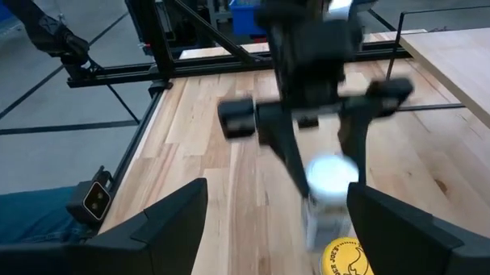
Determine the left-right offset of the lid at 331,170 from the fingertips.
56 mm to the right or so.

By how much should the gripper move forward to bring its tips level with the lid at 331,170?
Approximately 108 mm.

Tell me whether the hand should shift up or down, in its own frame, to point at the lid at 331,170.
Shift down.

